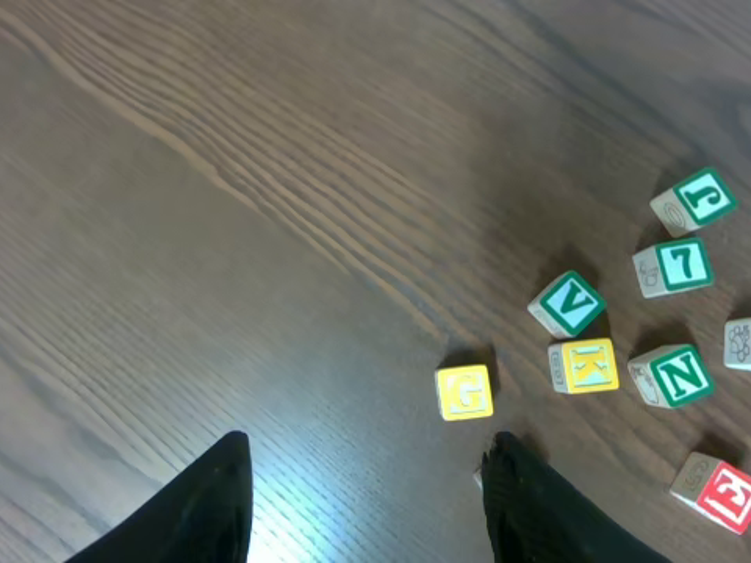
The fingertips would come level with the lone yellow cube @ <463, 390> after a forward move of 174 mm.
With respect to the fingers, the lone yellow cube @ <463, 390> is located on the right.
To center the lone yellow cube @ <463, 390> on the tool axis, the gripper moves 60 mm to the right and 120 mm down.
